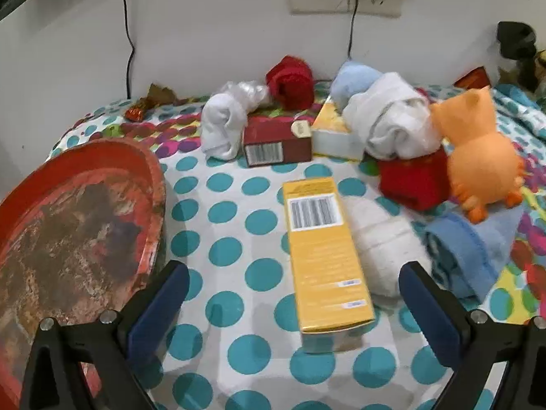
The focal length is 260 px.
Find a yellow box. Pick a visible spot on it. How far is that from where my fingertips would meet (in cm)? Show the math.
Where the fingertips would meet: pixel (293, 252), depth ~ 13.1 cm
Yellow box: pixel (333, 301), depth ~ 9.7 cm
Forward = object depth - fingertip depth = 9.7 - 13.1 = -3.4 cm
Right of the fingertips ~ 1.7 cm
Down from the fingertips ~ 1.2 cm
Total distance = sqrt(forward**2 + right**2 + down**2) = sqrt((-3.4)**2 + 1.7**2 + 1.2**2) = 4.0 cm
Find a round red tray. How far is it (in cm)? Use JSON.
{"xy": [104, 192], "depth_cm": 22.1}
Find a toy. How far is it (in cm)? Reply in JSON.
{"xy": [485, 169], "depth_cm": 11.8}
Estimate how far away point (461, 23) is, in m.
0.298
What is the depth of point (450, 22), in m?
0.299
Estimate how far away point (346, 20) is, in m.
0.313
